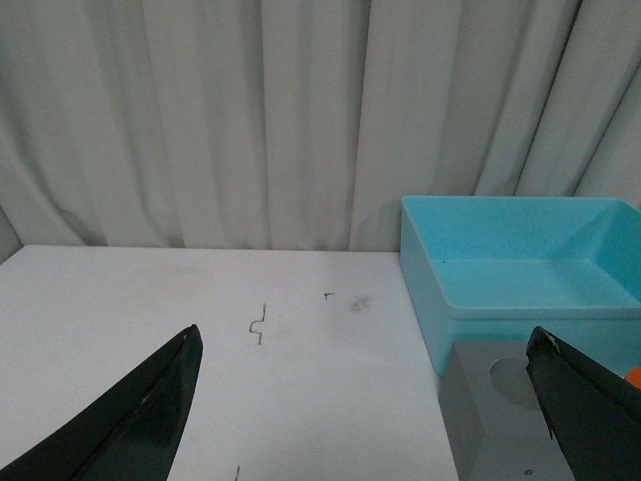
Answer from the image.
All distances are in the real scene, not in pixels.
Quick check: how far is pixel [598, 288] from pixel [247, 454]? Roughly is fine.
51 cm

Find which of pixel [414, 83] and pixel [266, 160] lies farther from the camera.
pixel [266, 160]

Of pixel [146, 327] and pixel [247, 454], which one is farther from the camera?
pixel [146, 327]

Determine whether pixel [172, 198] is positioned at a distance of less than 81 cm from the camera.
yes

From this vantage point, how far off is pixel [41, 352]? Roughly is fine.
45 cm

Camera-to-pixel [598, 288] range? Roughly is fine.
55 cm

